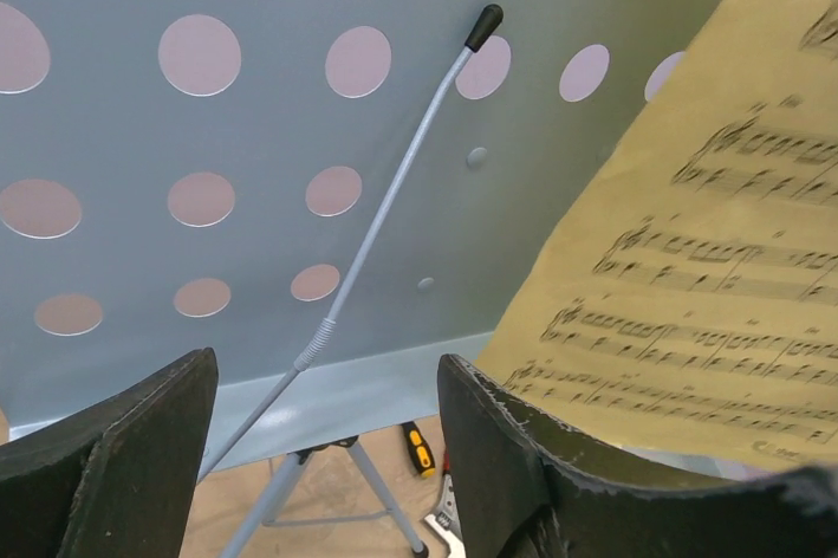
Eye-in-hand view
how far left or right do the fingers have to go to be in line with the page
Use millimetres. Roughly is fine.
Answer:
130 right
Along the approach axis only, how far from the fingertips to the page (millimetres)? Roughly is fine.
Answer:
31
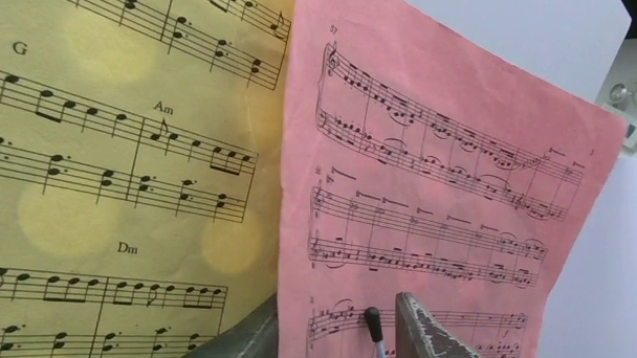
how far left or right do the fingers have to go to be in line with the pink page seen at [449, 157]
Use millimetres. Roughly is fine.
Answer:
39 right
Along the approach axis only, how far from the fingertips to the pink page seen at [449, 157] (millimetres)? Roughly is fine.
Answer:
57
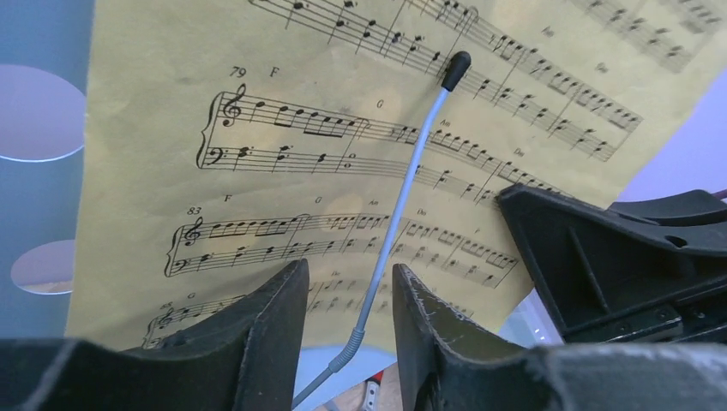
how far left or right do the fingers have to go to be in line with the page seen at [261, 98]
Use millimetres. Roughly is fine.
Answer:
22 left
Along the approach axis only, how far from the fingertips to the page (millimetres)? Roughly is fine.
Answer:
9
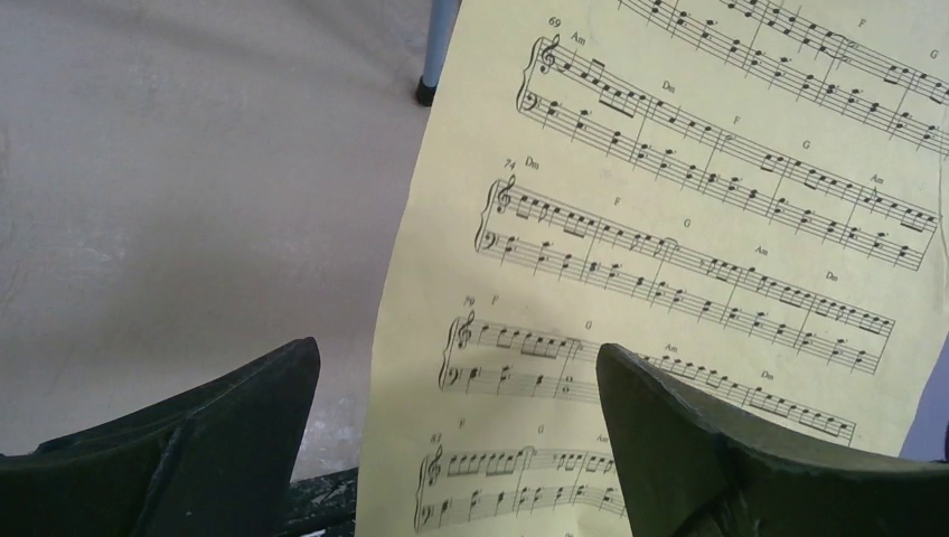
how far left or right do the fingers have to go to be in line with the page
Use millimetres. Roughly is fine.
Answer:
75 right
Along the approach axis only, how far from the fingertips to the page (millimetres)? Roughly is fine.
Answer:
50
